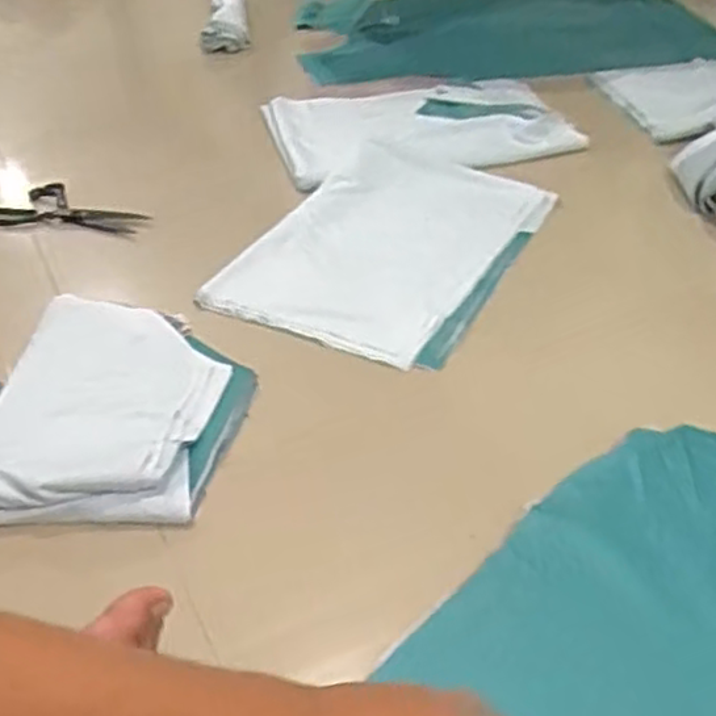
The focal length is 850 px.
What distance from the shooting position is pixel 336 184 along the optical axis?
1.09 metres

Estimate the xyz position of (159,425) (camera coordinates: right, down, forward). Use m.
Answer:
(-0.172, 0.058, 0.739)

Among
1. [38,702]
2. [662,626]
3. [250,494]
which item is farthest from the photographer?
[250,494]

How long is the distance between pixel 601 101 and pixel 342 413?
75.9 centimetres

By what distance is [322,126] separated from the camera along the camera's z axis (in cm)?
123.6

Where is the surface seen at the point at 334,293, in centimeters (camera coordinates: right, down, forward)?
(-2.6, -7.0, 92.7)

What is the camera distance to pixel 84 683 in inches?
12.75

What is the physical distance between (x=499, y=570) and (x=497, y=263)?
430 millimetres

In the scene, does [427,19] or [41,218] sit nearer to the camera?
[41,218]

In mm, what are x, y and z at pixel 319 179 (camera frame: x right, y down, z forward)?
(-49, -228, 1089)

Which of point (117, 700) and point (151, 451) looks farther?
point (151, 451)

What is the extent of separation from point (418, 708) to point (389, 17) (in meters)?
1.43

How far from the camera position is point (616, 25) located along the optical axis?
5.097 ft

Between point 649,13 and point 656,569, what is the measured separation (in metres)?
1.25

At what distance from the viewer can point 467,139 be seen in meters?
1.17

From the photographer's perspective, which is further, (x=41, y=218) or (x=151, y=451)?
(x=41, y=218)

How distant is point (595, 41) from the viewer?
1.56m

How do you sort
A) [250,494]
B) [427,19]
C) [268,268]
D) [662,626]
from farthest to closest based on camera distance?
[427,19] > [268,268] > [250,494] > [662,626]

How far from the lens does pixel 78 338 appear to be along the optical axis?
86.2 cm

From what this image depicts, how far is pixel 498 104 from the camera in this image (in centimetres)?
125.4

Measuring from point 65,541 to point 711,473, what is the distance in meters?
0.51

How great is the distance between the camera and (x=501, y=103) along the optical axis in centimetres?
126.2

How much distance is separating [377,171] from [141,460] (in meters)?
0.58
